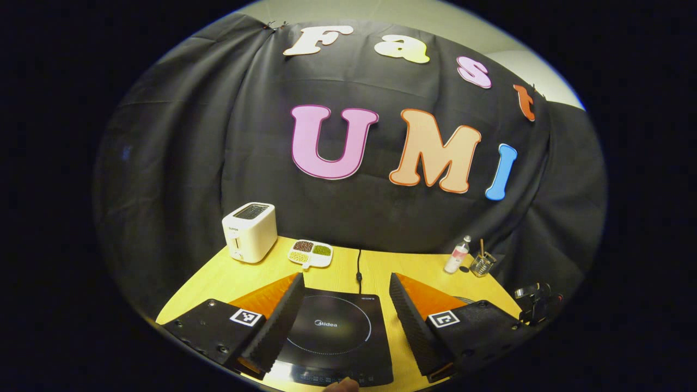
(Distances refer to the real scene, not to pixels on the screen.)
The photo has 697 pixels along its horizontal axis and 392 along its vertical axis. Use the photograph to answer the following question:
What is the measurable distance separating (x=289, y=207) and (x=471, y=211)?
77.8 cm

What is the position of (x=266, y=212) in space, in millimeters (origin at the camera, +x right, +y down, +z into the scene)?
(-279, 47, 543)

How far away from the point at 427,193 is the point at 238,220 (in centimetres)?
65.5

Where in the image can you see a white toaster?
(250, 231)

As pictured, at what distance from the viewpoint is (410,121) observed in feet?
1.64

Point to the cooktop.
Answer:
[332, 332]

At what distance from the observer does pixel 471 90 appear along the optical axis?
44.6 centimetres

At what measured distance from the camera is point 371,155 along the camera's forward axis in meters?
0.57

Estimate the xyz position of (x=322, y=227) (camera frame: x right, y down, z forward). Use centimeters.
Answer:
(-10.3, 12.2, 67.0)

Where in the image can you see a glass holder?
(482,263)

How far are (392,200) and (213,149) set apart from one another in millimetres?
745

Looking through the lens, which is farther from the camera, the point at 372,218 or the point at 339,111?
the point at 372,218

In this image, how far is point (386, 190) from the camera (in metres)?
0.61

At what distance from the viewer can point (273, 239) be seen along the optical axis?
1.918 ft

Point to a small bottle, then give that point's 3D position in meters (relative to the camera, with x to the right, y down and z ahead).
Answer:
(456, 255), at (0.413, 0.239, 0.540)

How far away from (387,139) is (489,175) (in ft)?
1.63

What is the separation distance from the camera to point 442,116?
1.645 feet

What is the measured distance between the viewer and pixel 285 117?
0.55 metres

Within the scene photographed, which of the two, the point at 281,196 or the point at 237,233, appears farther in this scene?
the point at 281,196

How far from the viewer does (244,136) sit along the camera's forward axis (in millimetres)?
562
